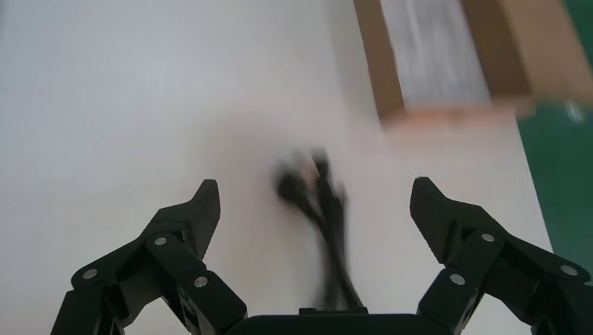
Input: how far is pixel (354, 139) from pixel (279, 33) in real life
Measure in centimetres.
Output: 13.7 cm.
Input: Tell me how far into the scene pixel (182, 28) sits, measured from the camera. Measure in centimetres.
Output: 28.8 cm.
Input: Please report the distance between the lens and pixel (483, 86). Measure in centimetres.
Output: 39.1 cm.
